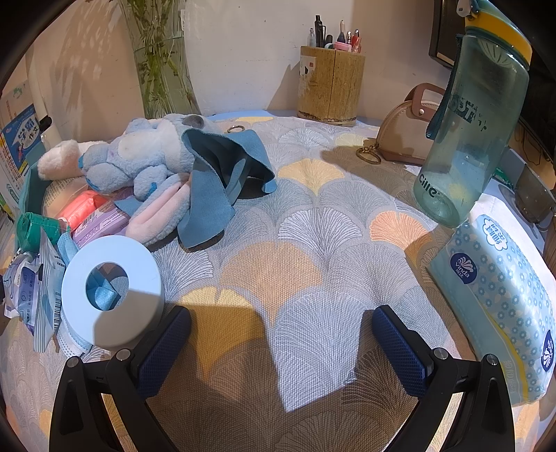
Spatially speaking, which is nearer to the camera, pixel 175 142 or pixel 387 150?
pixel 175 142

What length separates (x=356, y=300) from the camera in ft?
0.367

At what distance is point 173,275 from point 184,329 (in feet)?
0.131

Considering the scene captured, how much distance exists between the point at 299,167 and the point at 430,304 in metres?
0.153

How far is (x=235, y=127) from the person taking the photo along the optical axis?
0.236 meters

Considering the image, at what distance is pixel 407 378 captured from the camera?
0.062 metres

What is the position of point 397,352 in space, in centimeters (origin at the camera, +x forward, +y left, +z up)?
(7.5, -5.1, -4.6)

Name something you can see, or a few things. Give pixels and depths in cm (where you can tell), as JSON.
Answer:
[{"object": "water bottle", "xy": [476, 115]}, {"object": "pale blue tape roll", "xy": [111, 289], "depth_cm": 10.1}, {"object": "blue cloth", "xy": [222, 181]}, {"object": "blue plush toy", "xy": [139, 158], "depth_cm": 12.0}]

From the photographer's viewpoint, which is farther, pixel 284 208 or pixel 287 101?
pixel 287 101

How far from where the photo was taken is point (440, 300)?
107 mm

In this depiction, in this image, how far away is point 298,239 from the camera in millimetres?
137

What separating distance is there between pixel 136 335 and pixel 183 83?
1.054 feet

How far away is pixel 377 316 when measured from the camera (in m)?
0.098

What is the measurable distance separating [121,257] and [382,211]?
185 millimetres

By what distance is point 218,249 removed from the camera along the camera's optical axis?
133 millimetres

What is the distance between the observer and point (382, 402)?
0.077 metres

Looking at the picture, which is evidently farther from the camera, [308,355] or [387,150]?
[387,150]

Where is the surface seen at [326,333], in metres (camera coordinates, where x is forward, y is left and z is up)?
(0.101, -0.024, -0.044)
